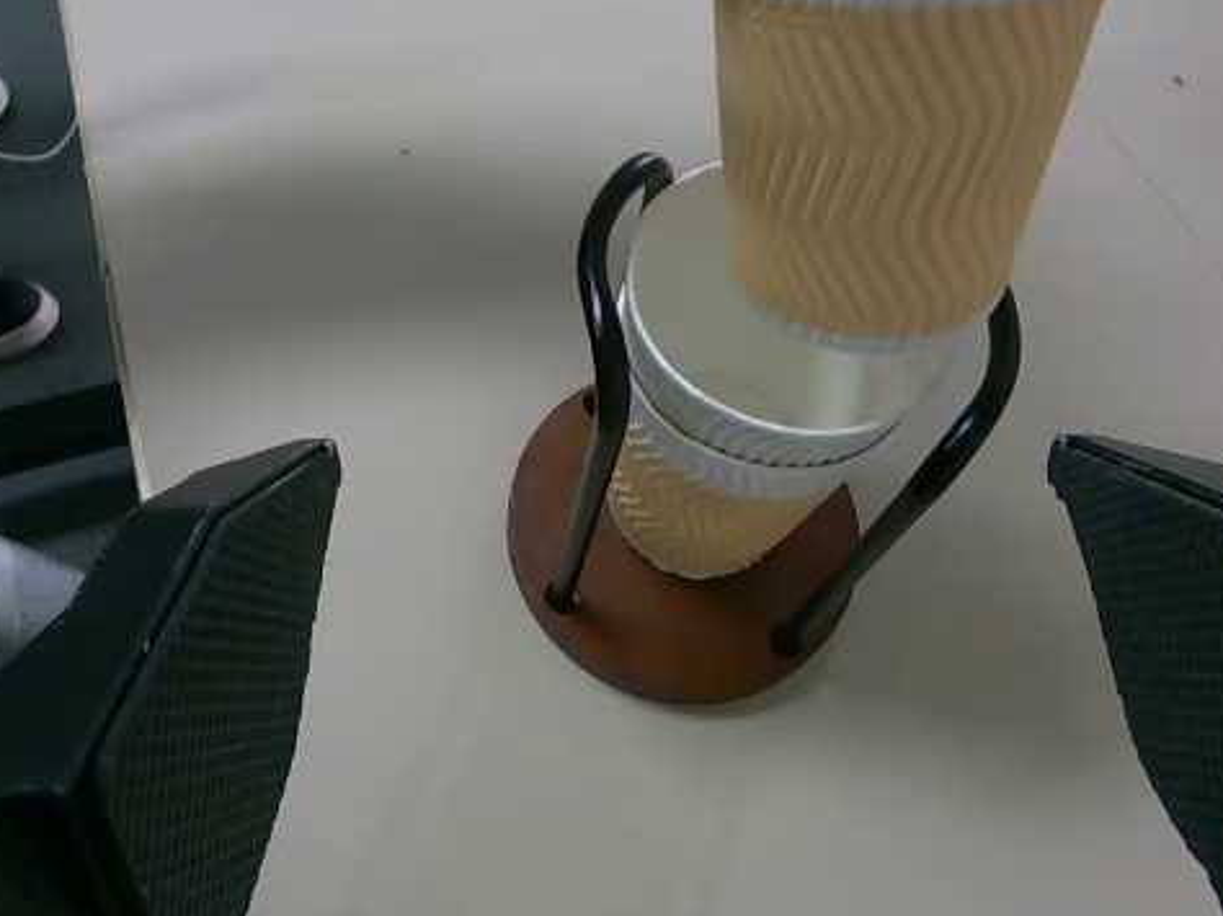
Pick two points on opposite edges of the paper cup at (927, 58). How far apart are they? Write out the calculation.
Real size: about 5.3 cm
Opposite edges: (718, 51), (1079, 64)
Size in the image = sqrt((1079 - 718)^2 + (64 - 51)^2) = 361 px
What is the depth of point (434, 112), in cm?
39.2
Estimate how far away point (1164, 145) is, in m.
0.43
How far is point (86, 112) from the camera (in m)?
0.37
